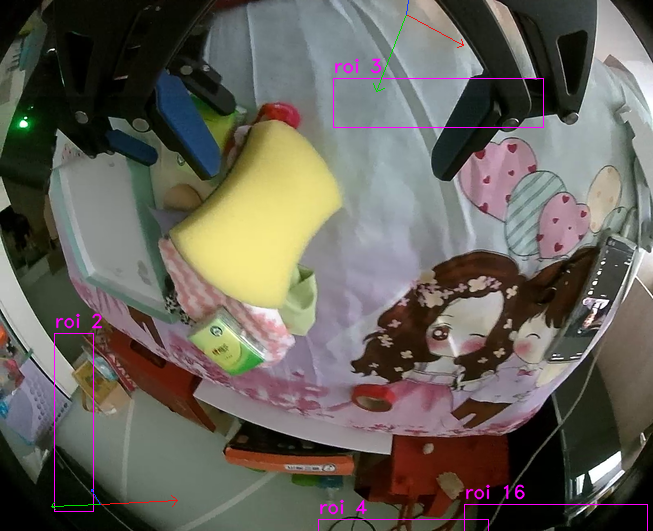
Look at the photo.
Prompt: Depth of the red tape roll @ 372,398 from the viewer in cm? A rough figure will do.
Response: 29 cm

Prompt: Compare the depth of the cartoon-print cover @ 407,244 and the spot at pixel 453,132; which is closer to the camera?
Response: the spot at pixel 453,132

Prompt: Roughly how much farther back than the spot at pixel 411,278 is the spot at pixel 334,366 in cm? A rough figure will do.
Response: 8 cm

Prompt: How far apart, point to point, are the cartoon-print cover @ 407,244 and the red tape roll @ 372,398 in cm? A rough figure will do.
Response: 23 cm

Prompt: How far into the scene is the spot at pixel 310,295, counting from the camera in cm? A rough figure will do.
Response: 21 cm

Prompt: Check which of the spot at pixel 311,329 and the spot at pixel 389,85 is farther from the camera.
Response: the spot at pixel 311,329

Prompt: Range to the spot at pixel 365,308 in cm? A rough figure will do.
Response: 22 cm

